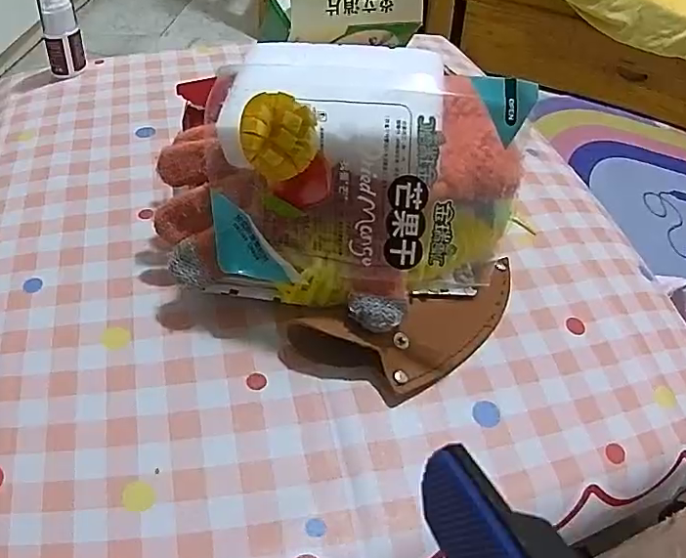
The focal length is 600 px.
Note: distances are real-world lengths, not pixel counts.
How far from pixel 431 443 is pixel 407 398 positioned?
0.085ft

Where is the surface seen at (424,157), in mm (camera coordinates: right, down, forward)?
(36, -50, 248)

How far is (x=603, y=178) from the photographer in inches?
47.66

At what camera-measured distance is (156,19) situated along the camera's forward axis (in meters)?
1.560

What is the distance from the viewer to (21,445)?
239mm

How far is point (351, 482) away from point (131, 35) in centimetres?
154.1

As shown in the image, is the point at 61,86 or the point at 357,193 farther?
the point at 61,86

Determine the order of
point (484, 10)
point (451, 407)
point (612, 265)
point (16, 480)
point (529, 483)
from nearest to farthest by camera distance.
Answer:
point (16, 480) < point (529, 483) < point (451, 407) < point (612, 265) < point (484, 10)

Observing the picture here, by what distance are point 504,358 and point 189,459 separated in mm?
169

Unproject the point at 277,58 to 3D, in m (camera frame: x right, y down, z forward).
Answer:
(-0.028, -0.106, 0.275)

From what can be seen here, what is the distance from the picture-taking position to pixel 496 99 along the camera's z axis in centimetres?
23.8

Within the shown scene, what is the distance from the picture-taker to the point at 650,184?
1.232 m

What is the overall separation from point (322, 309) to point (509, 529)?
0.211m

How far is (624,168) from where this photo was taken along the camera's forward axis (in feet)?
4.118

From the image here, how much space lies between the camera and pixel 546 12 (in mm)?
1307

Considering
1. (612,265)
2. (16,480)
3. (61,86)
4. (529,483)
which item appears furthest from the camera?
(61,86)

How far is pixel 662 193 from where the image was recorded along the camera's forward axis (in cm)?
121.6

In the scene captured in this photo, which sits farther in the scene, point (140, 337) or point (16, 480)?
point (140, 337)

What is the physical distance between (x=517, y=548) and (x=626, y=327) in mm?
293

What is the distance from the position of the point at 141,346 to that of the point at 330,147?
136 mm

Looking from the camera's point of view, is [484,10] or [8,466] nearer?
[8,466]

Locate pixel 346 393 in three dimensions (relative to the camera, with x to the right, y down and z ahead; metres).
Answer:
(0.003, 0.054, 0.284)

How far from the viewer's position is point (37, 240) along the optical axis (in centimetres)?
33.0
